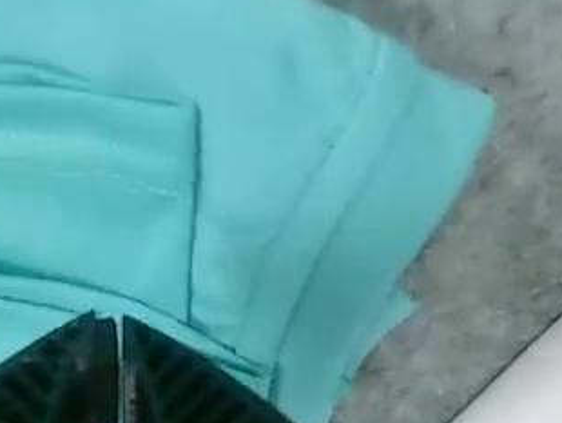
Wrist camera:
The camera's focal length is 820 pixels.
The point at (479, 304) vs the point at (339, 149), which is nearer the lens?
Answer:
The point at (339, 149) sits closer.
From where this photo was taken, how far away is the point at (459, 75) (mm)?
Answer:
The camera is 160 mm from the point at (459, 75).
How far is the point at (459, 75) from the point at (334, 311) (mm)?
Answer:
Best guess: 50 mm.
